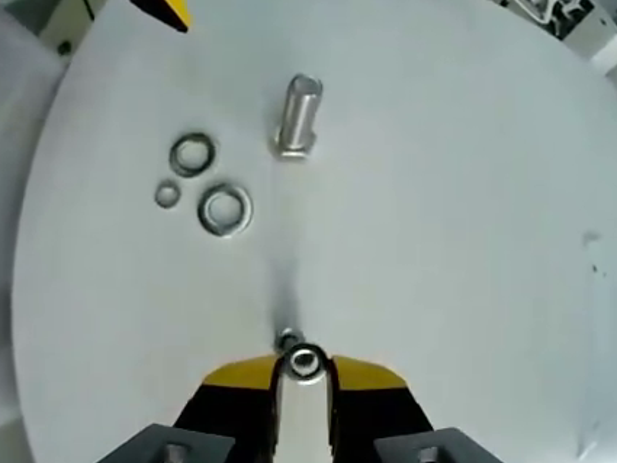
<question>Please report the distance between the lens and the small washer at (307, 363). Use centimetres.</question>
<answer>12.6</answer>
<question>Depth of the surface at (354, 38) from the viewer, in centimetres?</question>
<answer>26.0</answer>
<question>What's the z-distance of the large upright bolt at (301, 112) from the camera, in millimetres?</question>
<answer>165</answer>
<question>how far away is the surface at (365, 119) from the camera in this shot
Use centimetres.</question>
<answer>23.4</answer>
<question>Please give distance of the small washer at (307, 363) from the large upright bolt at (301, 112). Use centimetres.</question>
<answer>13.1</answer>
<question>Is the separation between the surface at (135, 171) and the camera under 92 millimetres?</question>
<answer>no</answer>
